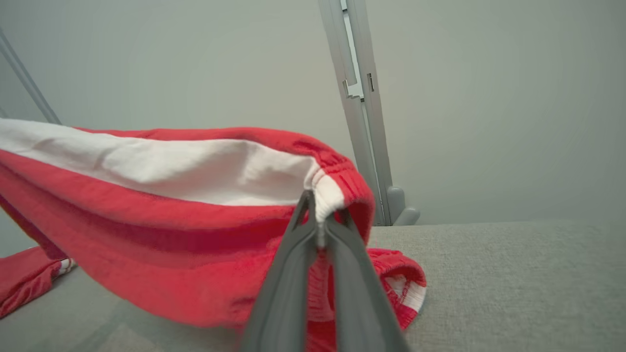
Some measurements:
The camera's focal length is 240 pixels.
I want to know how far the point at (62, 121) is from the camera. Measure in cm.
roughly 78.4 centimetres
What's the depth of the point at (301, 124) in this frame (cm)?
roughly 54.8 centimetres
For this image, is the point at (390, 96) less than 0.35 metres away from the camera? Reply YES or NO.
NO
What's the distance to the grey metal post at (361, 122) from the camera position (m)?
roughly 0.512 metres
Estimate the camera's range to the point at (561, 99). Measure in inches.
roughly 15.3 inches
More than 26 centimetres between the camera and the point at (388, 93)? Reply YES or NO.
YES
